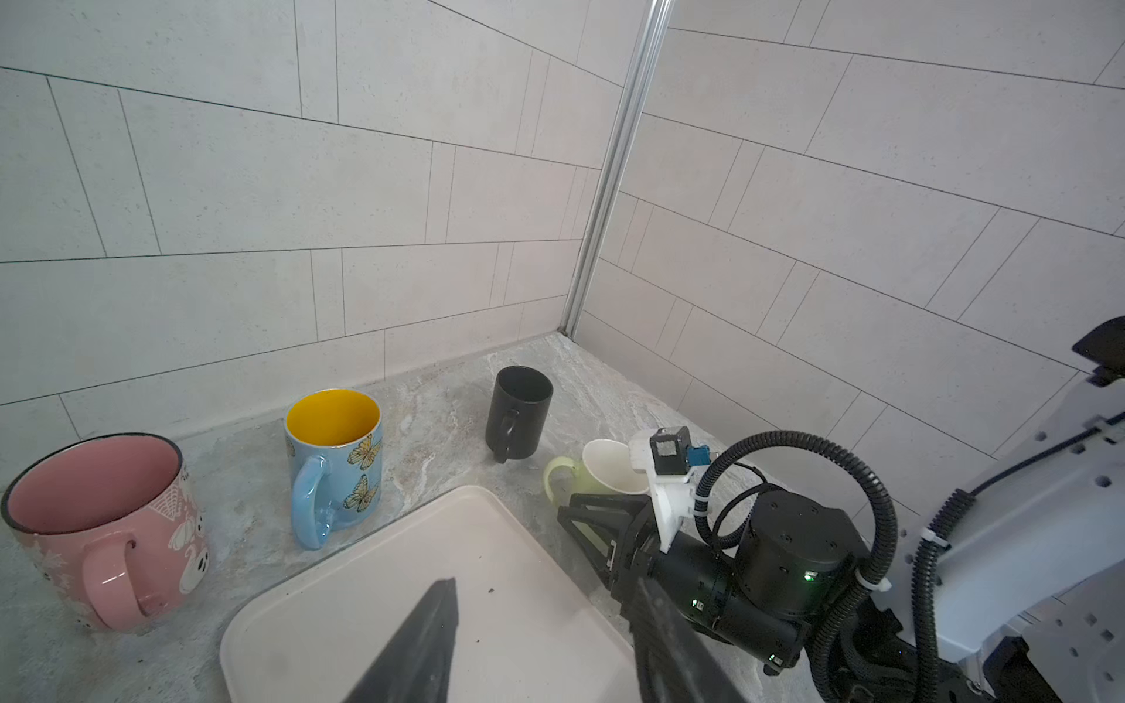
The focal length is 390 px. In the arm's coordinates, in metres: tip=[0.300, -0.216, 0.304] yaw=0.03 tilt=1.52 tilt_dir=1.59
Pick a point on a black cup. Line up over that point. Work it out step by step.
Black cup: at (513, 426)
Where the gripper would land: below the picture
Gap right in the picture ~ 0.013 m
Gap up in the picture ~ 0.350 m
Picture right, in the arm's axes = (cos(yaw), sin(yaw)) = (cos(0.03), sin(0.03)) = (1.000, 0.030)
Picture up, in the arm's axes = (-sin(yaw), cos(yaw)) = (-0.030, 1.000)
Move = gap right * picture right + gap up * picture up = 0.013 * (1.000, 0.030) + 0.350 * (-0.030, 1.000) = (0.003, 0.350) m
Target = tip + move = (0.300, -0.216) + (0.003, 0.350) = (0.303, 0.134) m
Distance to move = sqrt(0.003**2 + 0.350**2) = 0.350 m
Lined up to begin with (within 0.02 m)? 0.350 >= 0.02, so no
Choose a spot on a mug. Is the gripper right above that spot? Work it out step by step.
Mug: at (334, 423)
Where the gripper would land: below the picture
Gap right in the picture ~ -0.178 m
Gap up in the picture ~ 0.286 m
Picture right, in the arm's axes = (cos(yaw), sin(yaw)) = (cos(0.03), sin(0.03)) = (1.000, 0.030)
Picture up, in the arm's axes = (-sin(yaw), cos(yaw)) = (-0.030, 1.000)
Move = gap right * picture right + gap up * picture up = -0.178 * (1.000, 0.030) + 0.286 * (-0.030, 1.000) = (-0.187, 0.281) m
Target = tip + move = (0.300, -0.216) + (-0.187, 0.281) = (0.113, 0.065) m
Distance to move = sqrt((-0.187)**2 + 0.281**2) = 0.338 m
Lined up (within 0.02 m)? 0.338 >= 0.02, so no
